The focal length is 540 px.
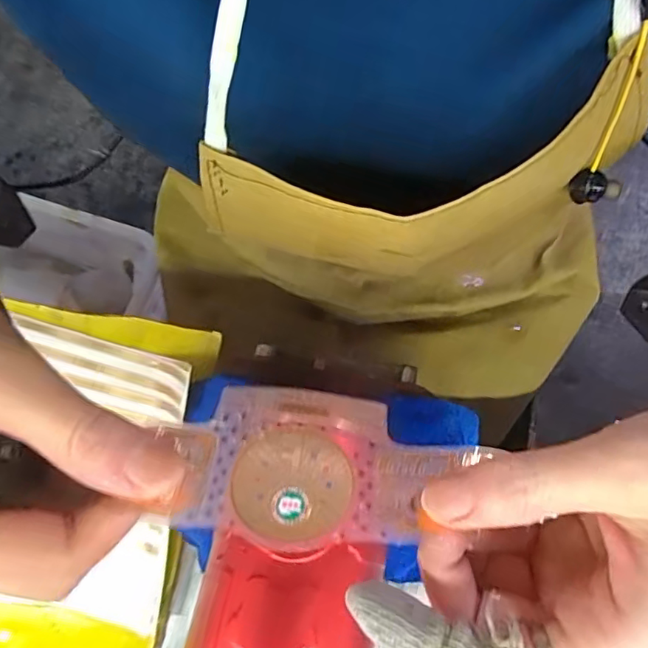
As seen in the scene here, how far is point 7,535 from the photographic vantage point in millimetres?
165

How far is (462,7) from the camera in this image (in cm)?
19.1

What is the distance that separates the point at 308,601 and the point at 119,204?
3.278ft

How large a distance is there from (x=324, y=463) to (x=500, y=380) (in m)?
0.308

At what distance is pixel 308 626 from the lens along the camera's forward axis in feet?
0.716

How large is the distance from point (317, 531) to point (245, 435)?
4.1cm

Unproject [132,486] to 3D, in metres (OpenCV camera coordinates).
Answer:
(-0.058, 0.049, 0.169)

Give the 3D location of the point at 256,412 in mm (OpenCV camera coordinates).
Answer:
(-24, 32, 197)

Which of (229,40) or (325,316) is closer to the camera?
(229,40)

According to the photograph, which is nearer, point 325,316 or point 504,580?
point 504,580

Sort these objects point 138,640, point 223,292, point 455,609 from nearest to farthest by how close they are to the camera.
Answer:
point 455,609 < point 138,640 < point 223,292

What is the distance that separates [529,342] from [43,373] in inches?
15.26

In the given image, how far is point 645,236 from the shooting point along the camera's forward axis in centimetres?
99.8

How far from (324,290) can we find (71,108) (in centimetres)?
101.0

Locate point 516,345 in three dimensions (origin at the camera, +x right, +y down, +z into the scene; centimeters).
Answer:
(16.6, 1.8, 45.3)

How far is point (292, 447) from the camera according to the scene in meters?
0.189

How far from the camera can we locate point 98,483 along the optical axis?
16.8 centimetres

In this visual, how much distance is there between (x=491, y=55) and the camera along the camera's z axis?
0.202 metres

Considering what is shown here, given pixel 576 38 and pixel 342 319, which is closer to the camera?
pixel 576 38

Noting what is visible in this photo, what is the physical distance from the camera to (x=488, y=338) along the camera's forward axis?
44.0 cm

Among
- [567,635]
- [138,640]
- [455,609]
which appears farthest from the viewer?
[138,640]

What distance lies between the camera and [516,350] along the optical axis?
45.5cm
